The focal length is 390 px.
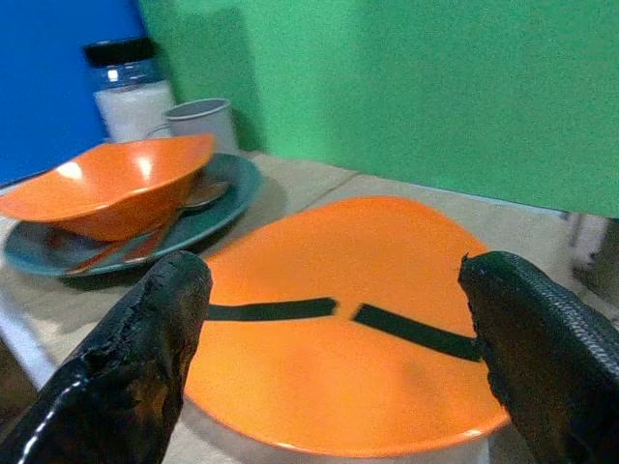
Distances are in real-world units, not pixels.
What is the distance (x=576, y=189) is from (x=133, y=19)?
0.641 m

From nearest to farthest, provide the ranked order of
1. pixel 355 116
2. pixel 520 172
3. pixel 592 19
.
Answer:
pixel 592 19 < pixel 520 172 < pixel 355 116

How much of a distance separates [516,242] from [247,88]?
0.366 m

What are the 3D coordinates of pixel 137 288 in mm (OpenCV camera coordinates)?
(-33, 11, 76)

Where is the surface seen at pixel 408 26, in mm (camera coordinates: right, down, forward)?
(86, -176, 338)

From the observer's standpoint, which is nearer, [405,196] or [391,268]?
[391,268]

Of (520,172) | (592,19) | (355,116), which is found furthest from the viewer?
(355,116)

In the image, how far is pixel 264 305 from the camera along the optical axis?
0.264 m

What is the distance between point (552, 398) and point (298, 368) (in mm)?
164

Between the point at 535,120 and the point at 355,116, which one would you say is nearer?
the point at 535,120

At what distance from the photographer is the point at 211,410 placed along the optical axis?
194mm

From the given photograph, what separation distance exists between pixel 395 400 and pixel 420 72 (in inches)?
11.05

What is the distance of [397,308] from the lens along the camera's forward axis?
24.8cm

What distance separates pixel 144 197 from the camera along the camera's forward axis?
30.9 cm

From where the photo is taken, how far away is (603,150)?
291mm

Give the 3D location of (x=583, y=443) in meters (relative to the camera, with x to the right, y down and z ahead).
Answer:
(0.042, 0.033, 0.061)

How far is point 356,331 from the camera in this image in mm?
236

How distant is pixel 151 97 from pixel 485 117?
447 mm

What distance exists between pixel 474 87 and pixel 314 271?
0.204 m

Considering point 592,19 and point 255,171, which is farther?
point 255,171

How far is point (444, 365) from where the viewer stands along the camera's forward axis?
20.5 centimetres

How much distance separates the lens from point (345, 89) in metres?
0.409

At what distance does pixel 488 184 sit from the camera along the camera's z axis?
0.359 meters
